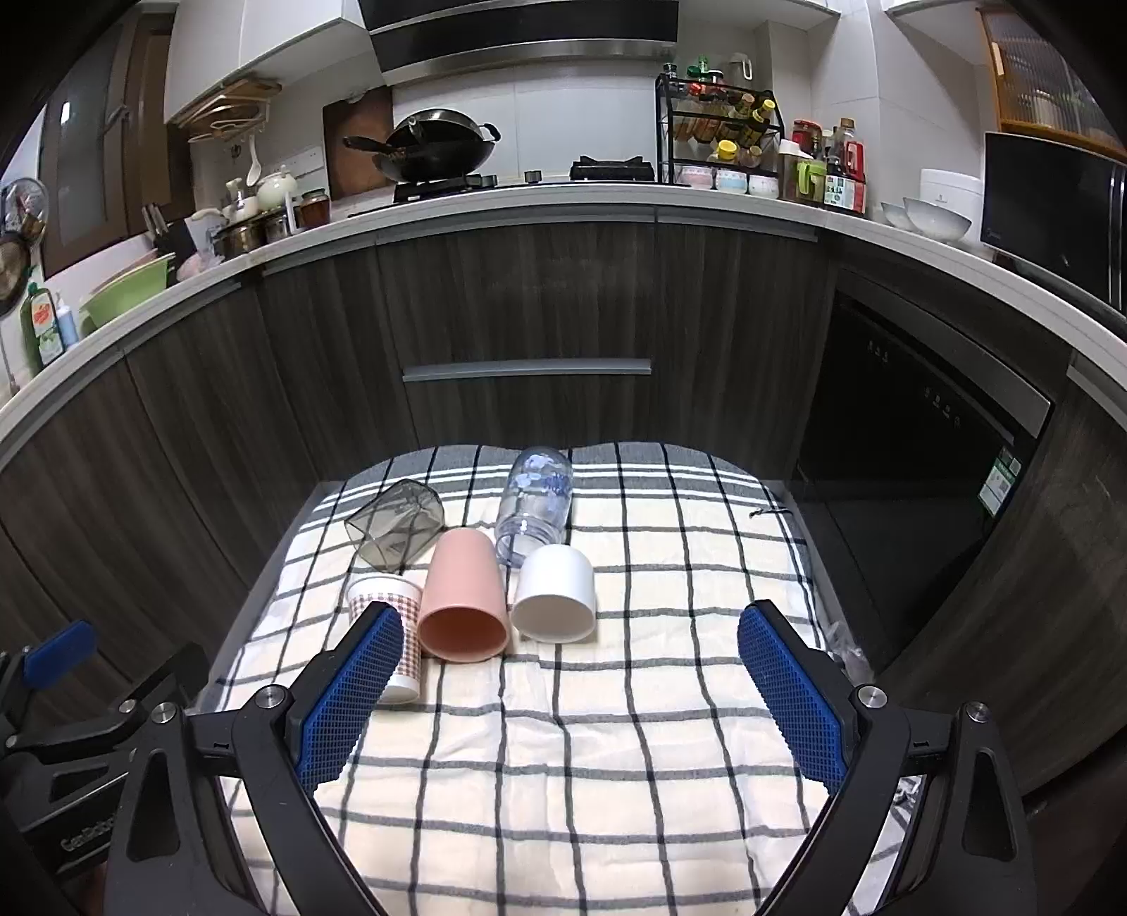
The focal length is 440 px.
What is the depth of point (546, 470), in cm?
43.3
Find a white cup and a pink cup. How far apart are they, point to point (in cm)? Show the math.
White cup: at (553, 609), depth ~ 32.6 cm
Pink cup: at (463, 621), depth ~ 35.0 cm
Offset in the image plane ~ 8.1 cm
Depth offset = 35.0 - 32.6 = 2.4 cm
Distance = sqrt(offset in the image plane**2 + depth offset**2) = sqrt(8.1**2 + 2.4**2) = 8.4 cm
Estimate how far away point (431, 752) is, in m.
0.273
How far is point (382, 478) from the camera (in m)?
0.550
